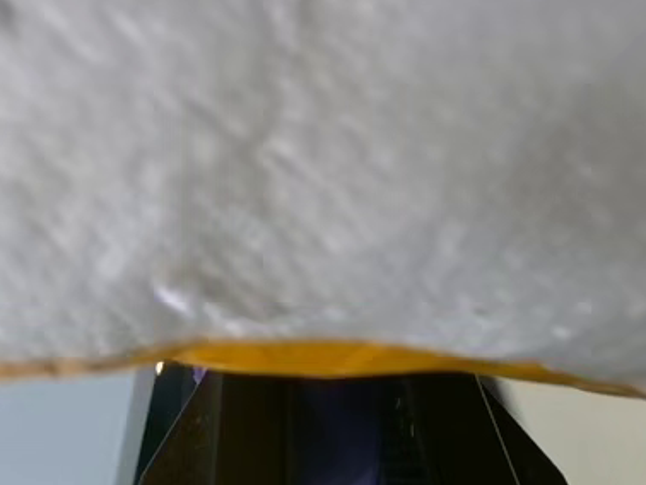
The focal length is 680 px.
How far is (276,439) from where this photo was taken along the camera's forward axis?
65 mm

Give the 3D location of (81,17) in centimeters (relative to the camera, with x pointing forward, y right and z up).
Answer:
(5.6, -2.0, 1.9)

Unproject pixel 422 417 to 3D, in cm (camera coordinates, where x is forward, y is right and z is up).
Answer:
(6.6, 1.0, -1.7)

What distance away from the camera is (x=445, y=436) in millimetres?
65

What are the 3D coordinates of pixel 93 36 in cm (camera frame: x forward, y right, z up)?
(5.7, -2.0, 1.8)

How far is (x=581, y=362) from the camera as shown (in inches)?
2.65

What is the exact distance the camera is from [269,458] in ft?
0.206

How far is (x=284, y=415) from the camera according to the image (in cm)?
6.8

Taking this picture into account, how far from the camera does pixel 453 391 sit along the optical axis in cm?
7.0

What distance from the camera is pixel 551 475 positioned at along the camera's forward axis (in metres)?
0.066

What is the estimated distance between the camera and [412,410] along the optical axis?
0.067 m

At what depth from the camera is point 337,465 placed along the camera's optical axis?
79 millimetres
